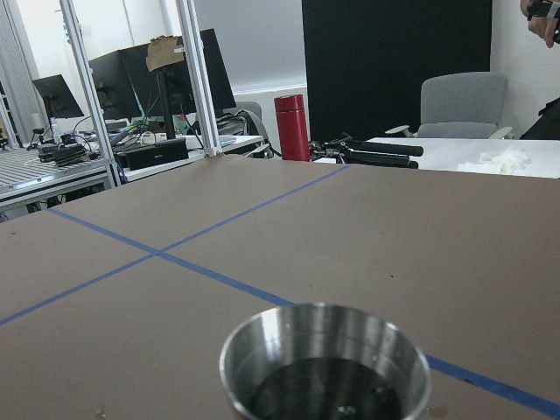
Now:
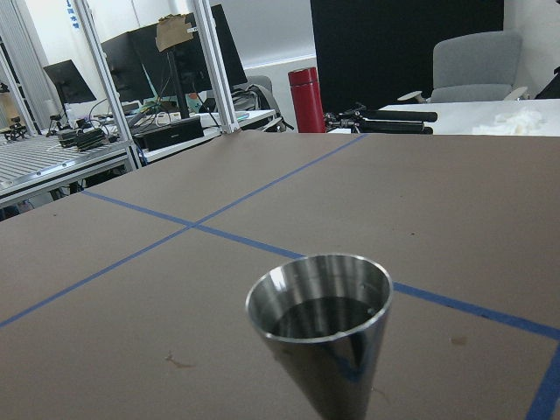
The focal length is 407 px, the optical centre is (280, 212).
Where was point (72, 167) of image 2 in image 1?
[47, 182]
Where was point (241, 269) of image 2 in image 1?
[200, 307]
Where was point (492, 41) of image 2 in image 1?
[478, 81]
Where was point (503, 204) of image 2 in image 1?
[489, 247]
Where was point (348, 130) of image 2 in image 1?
[333, 160]
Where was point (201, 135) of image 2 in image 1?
[186, 157]
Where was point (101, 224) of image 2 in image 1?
[60, 246]
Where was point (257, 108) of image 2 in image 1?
[245, 133]
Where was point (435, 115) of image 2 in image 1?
[421, 150]
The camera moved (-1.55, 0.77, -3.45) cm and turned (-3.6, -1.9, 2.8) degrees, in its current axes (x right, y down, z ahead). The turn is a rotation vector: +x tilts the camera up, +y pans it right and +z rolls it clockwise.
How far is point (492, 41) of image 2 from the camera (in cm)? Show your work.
Match in image 1: (478, 81)
Lens distortion: small
Corrected for the turn = (478, 81) rotated by (3.6, 1.9, -2.8) degrees = (492, 39)
Shift in y = 39 - 41 = -2 px, too small to triangulate
Depth ≈ 196.2 cm
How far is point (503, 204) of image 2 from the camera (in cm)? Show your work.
Match in image 1: (489, 247)
Lens distortion: small
Corrected for the turn = (489, 247) rotated by (3.6, 1.9, -2.8) degrees = (507, 211)
Shift in y = 211 - 204 = 7 px, too small to triangulate
Depth ≈ 40.5 cm
